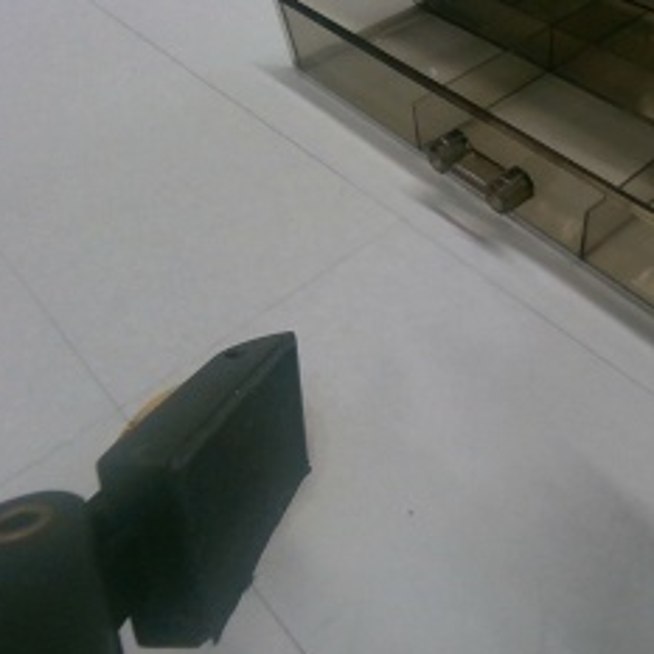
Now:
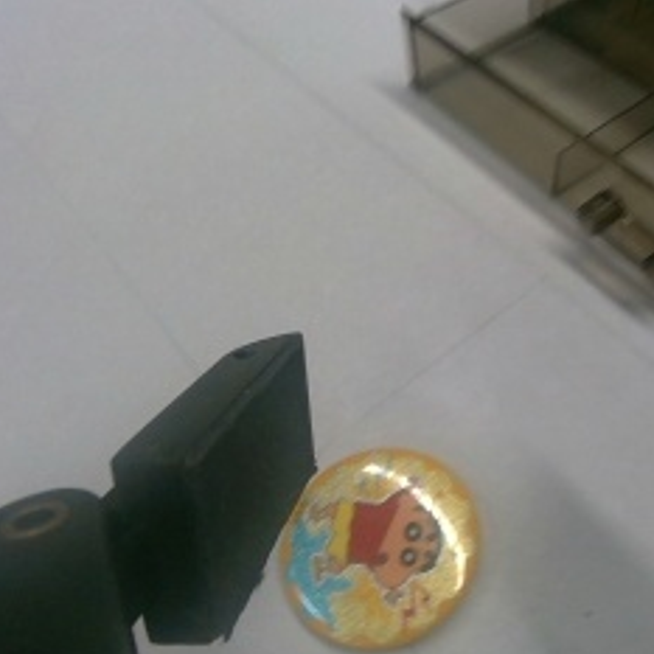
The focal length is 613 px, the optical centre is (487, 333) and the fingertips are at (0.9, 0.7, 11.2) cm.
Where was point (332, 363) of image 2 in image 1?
[185, 305]
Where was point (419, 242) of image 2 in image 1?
[285, 196]
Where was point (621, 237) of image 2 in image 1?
[468, 169]
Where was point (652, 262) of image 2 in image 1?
[495, 189]
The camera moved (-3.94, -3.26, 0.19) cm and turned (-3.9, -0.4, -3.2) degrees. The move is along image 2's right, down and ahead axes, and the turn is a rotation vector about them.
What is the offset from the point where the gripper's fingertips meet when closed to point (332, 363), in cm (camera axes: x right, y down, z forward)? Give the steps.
In image 1: (185, 305)
Lens distortion: small
With the camera's turn undone = (185, 305) rotated by (3.9, 0.4, 3.2) degrees = (192, 246)
Disparity in x = 192 - 332 = -140 px
Pixels from centre = 192 - 487 = -295 px
Depth = (focal length × move right - pixels from centre × move ahead) / disparity = (613 × (-3.94) - (-295) × 0.19) / (-140) = (-2415.22 - (-56.05)) / (-140) = -2359.17 / (-140) = 16.9 cm
Right of the camera = (x - centre x) × depth / focal length = (332 - 487) × 16.9 / 613 = -4.3 cm
Down from the camera = (y - centre y) × depth / focal length = (363 - 333) × 16.9 / 613 = 0.8 cm
Offset = (right, down, depth) - fingertips = (-4.3, 0.8, 16.9) - (0.9, 0.7, 11.2) = (-5.2, 0.1, 5.7) cm
Between the fingers? no
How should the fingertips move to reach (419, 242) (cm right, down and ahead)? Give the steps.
In image 1: (285, 196)
Lens distortion: small
With the camera's turn undone = (285, 196) rotated by (3.9, 0.4, 3.2) degrees = (295, 141)
Disparity in x = 295 - 419 = -124 px
Pixels from centre = 295 - 487 = -192 px
Depth = (focal length × move right - pixels from centre × move ahead) / disparity = (613 × (-3.94) - (-192) × 0.19) / (-124) = (-2415.22 - (-36.48)) / (-124) = -2378.74 / (-124) = 19.2 cm
Right of the camera = (x - centre x) × depth / focal length = (419 - 487) × 19.2 / 613 = -2.1 cm
Down from the camera = (y - centre y) × depth / focal length = (242 - 333) × 19.2 / 613 = -2.9 cm
Offset = (right, down, depth) - fingertips = (-2.1, -2.9, 19.2) - (0.9, 0.7, 11.2) = (-3.0, -3.6, 8.0) cm
Between the fingers? no
